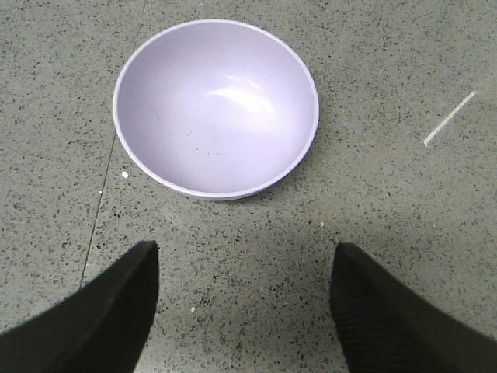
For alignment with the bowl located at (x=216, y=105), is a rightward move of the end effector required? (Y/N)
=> N
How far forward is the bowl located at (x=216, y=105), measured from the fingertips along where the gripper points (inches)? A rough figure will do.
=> The approach-axis offset between the TCP and the bowl located at (x=216, y=105) is 8 inches.
